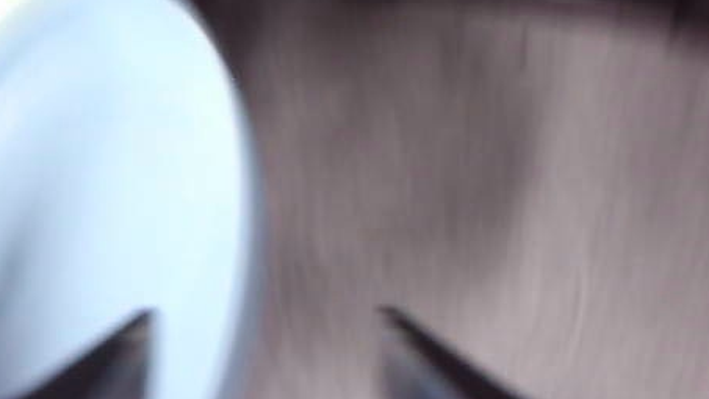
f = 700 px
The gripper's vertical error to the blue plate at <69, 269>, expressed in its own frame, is 4 centimeters down.
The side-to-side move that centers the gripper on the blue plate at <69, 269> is 7 centimeters left.
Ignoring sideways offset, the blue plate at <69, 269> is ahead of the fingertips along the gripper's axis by 9 centimeters.
